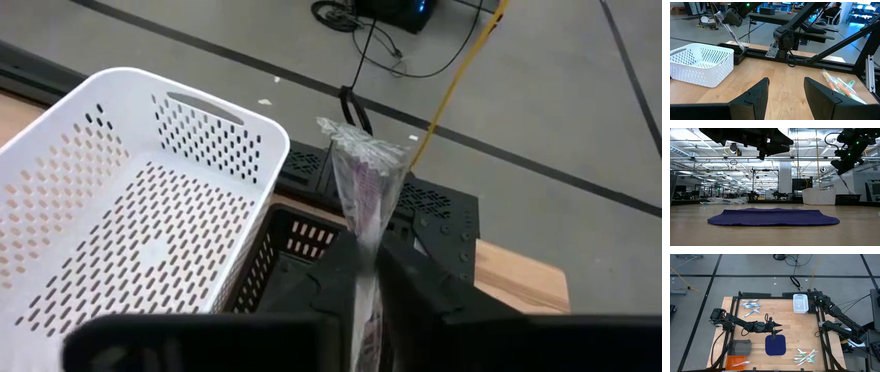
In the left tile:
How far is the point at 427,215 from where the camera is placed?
300mm

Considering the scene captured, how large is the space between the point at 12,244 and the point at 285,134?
18.4 centimetres

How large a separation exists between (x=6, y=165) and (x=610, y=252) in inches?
76.74

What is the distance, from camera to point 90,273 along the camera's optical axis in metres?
0.238

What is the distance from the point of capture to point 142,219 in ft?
0.873

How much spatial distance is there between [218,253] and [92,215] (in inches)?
4.01

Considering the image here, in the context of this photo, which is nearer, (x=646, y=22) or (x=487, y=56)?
(x=487, y=56)

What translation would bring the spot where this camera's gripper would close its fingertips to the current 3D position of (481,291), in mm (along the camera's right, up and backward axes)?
(19, -2, 44)

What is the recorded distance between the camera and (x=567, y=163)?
1752mm

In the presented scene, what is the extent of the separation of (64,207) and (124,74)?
0.104 meters

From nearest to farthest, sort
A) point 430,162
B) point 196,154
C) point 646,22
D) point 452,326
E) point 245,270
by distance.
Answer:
point 452,326 < point 245,270 < point 196,154 < point 430,162 < point 646,22

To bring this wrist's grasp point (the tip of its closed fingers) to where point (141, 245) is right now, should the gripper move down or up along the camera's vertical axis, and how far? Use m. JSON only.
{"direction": "down", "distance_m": 0.026}

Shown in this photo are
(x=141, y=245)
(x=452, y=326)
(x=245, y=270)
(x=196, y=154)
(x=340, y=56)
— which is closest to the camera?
(x=452, y=326)

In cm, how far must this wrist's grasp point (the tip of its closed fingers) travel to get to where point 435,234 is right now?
19.3

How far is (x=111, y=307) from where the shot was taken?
230 mm

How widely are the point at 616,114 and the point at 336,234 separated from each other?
2629 millimetres

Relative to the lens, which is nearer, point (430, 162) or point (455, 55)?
point (430, 162)

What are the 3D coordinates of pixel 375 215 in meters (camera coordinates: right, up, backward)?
(0.013, -0.008, -0.100)

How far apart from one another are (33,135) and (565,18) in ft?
11.751

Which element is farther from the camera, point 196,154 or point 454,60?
point 454,60

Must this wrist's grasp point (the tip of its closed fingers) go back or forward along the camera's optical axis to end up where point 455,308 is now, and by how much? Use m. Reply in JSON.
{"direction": "back", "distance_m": 0.051}

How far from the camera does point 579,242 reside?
147.8cm

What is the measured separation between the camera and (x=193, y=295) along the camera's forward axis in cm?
24.1

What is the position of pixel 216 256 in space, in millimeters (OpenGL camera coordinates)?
(-90, -54, -259)

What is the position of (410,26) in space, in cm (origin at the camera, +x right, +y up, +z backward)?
(48.2, 100.6, -207.7)

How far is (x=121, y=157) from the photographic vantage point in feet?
0.904

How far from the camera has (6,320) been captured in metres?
0.213
